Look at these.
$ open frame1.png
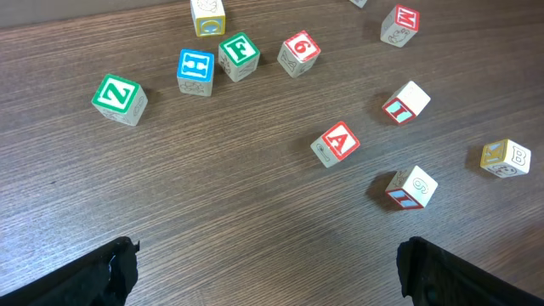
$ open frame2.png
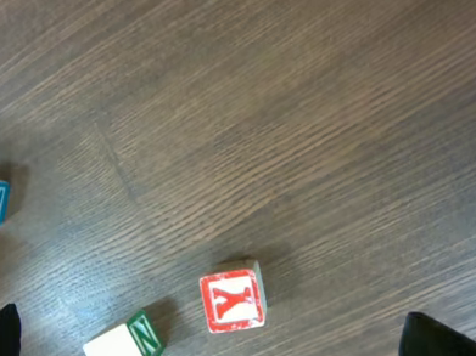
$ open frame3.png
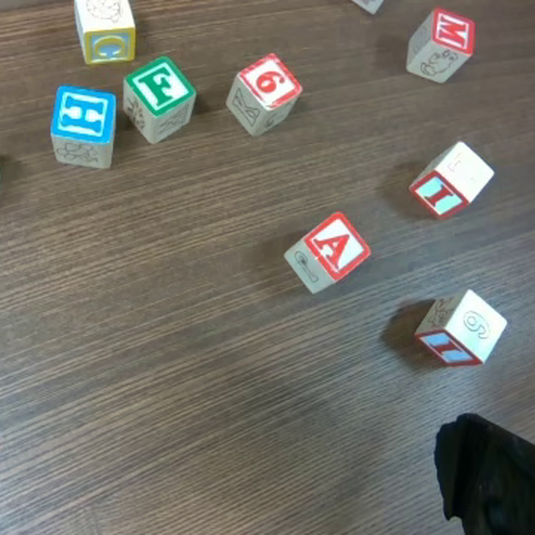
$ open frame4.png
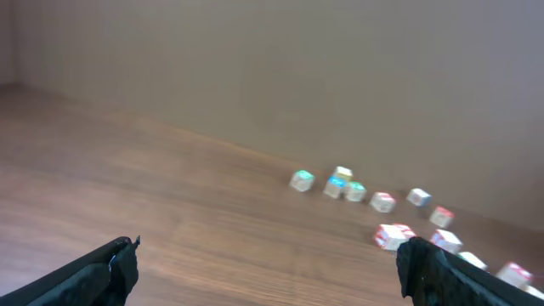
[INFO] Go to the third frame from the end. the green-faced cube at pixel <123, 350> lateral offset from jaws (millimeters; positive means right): -48
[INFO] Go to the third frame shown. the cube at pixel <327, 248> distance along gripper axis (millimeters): 163
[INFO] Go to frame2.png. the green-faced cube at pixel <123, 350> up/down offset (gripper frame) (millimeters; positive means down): +102
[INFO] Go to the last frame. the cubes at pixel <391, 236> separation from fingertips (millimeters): 411
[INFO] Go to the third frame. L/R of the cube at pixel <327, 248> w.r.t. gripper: right
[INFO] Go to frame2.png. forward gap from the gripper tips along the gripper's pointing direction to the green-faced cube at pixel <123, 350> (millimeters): 88
